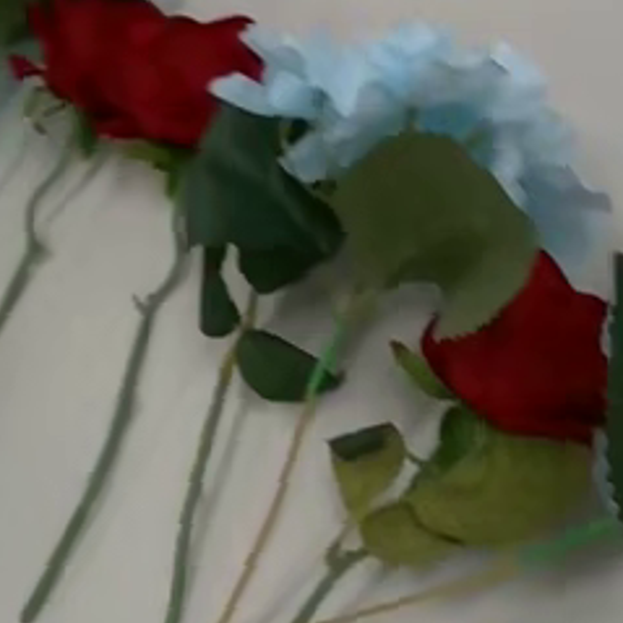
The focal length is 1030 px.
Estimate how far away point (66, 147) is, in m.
0.58
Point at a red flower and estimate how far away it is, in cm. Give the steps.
Location: (527, 347)
Edges: (479, 415), (597, 297)
Span in the image = sqrt((597 - 479)^2 + (415 - 297)^2) = 167 px
Actual span ≈ 6.2 cm
Depth = focal length * actual span / span in the image = 1030 * 6.2 / 167 = 38.2 cm
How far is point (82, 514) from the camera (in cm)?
48.8
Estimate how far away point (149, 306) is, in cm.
51.6
